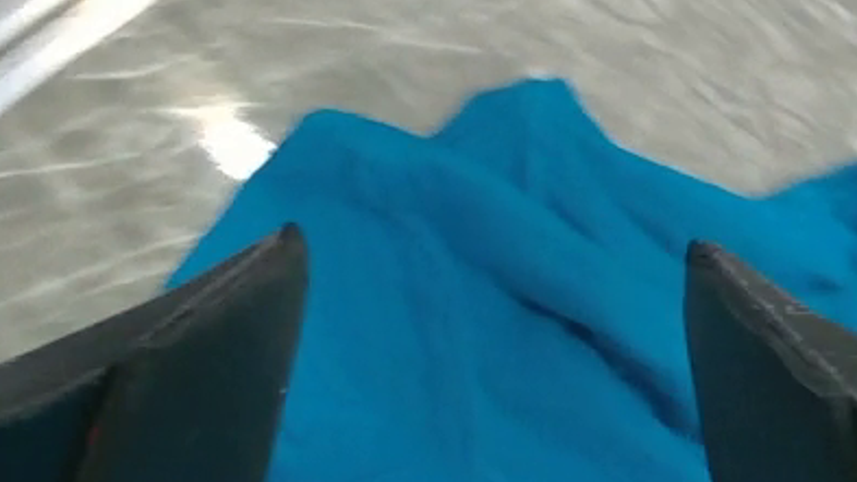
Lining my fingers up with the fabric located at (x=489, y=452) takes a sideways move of 10 mm to the left.
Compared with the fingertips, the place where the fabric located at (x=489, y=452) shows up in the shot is lower.
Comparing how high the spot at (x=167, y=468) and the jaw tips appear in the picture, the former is lower.
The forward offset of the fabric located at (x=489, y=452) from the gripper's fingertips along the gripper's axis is 48 mm.
